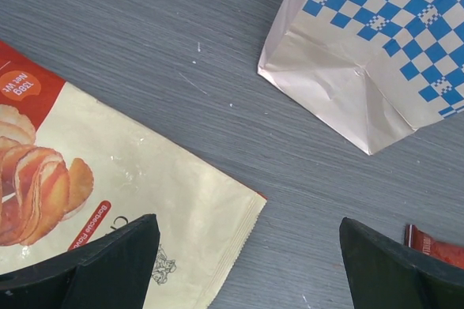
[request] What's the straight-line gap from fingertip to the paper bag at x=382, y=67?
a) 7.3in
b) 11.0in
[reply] a
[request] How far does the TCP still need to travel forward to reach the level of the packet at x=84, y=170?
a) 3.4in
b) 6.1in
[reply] a
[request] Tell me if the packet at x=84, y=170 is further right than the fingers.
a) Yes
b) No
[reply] b
